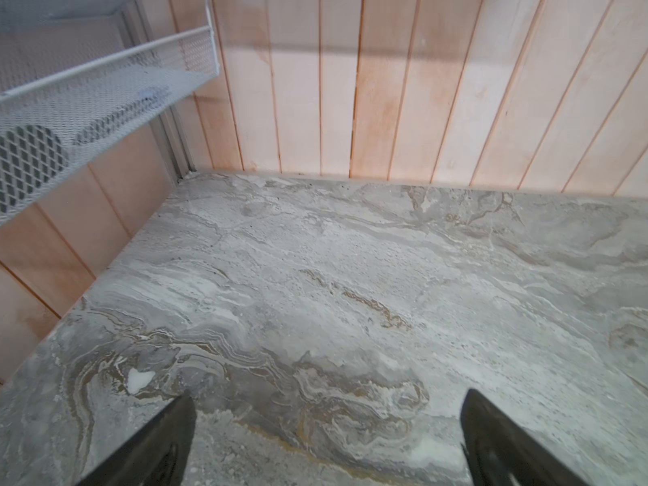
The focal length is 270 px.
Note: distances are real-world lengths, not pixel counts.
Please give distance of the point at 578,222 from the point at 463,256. 7.2 in.
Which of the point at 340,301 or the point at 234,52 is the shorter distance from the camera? The point at 340,301.
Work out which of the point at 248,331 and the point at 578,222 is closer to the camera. The point at 248,331.
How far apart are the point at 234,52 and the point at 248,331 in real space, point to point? 13.4 in.
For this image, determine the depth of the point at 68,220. 11.8 in.
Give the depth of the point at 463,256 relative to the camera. 12.0 in.
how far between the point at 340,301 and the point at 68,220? 12.1 in.
